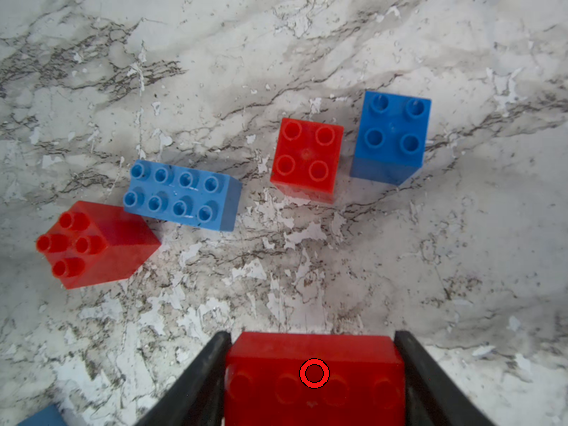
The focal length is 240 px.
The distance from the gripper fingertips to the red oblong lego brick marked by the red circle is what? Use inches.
around 1.2 in
